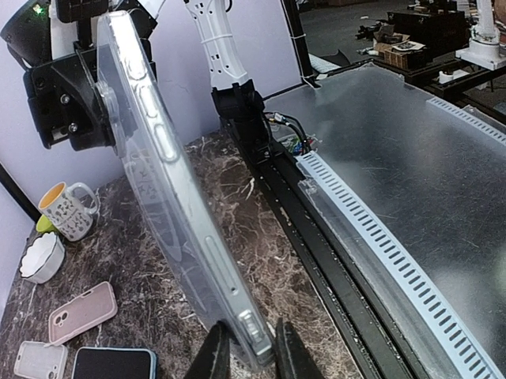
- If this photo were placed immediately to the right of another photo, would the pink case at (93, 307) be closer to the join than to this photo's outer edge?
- Yes
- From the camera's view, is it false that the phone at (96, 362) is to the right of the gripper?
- Yes
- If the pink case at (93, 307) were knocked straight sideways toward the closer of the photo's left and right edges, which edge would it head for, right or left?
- Left
